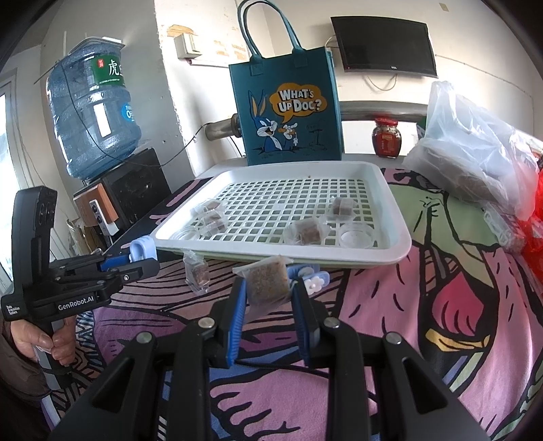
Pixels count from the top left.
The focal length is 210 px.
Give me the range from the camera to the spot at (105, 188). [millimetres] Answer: Roughly 378 mm.
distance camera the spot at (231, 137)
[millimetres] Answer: Roughly 757 mm.
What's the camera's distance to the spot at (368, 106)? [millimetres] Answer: Roughly 446 mm.
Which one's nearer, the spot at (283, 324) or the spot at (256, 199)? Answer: The spot at (283, 324).
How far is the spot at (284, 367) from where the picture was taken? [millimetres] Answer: Roughly 130 mm.
